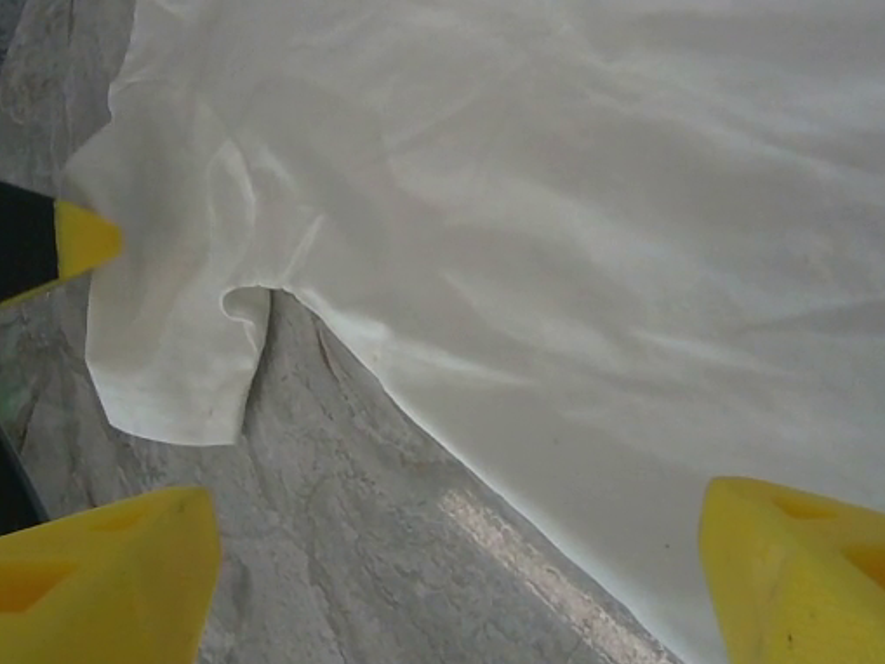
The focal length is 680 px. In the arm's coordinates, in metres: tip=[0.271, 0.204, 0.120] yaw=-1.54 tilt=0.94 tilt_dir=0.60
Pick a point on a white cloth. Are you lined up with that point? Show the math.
White cloth: at (612, 134)
Spot straight below the gripper: (700, 489)
Gap right in the image: about -0.012 m
Gap up in the image: about 0.103 m
Image right, in the arm's axes = (cos(yaw), sin(yaw)) = (cos(-1.54), sin(-1.54)) = (0.031, -1.000)
Image up, in the arm's axes = (-sin(yaw), cos(yaw)) = (1.000, 0.031)
Move = gap right * image right + gap up * image up = -0.012 * (0.031, -1.000) + 0.103 * (1.000, 0.031) = (0.103, 0.015) m
Target = tip + move = (0.271, 0.204) + (0.103, 0.015) = (0.374, 0.219) m
Distance to move = sqrt(0.103^2 + 0.015^2) = 0.104 m
Lined up (within 0.02 m)? 0.104 >= 0.02, so no
